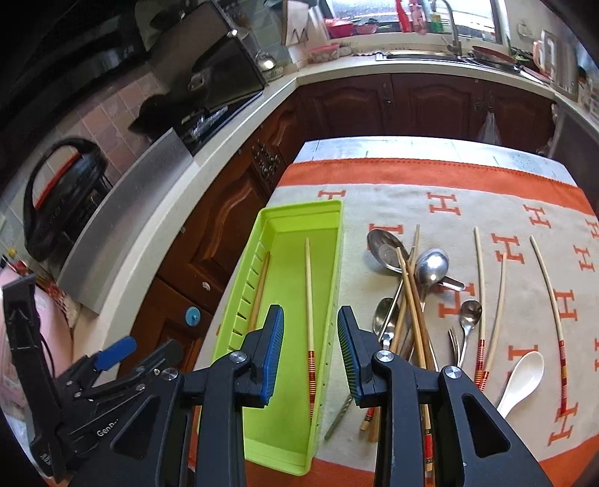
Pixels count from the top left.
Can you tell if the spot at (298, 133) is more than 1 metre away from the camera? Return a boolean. False
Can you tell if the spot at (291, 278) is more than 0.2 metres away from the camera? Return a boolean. True
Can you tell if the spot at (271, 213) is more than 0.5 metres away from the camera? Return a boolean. False
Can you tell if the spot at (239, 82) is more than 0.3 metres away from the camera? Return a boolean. True
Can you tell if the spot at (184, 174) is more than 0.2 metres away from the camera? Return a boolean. True
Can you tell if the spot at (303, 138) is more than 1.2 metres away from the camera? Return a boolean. False
